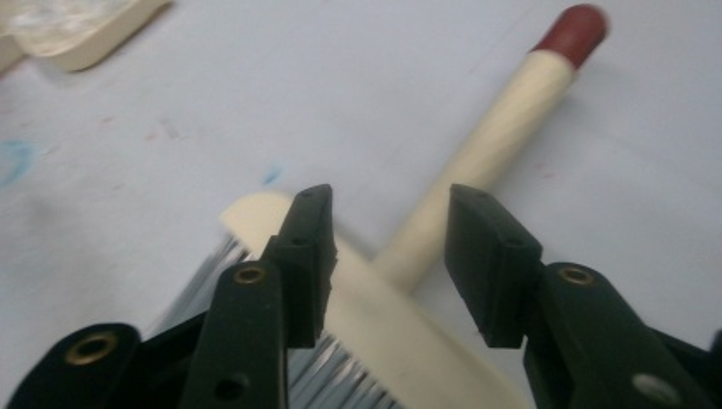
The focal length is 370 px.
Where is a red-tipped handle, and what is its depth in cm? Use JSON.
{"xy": [569, 29], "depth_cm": 16.7}
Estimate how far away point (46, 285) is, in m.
0.205
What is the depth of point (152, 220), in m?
0.209
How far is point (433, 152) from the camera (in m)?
0.191
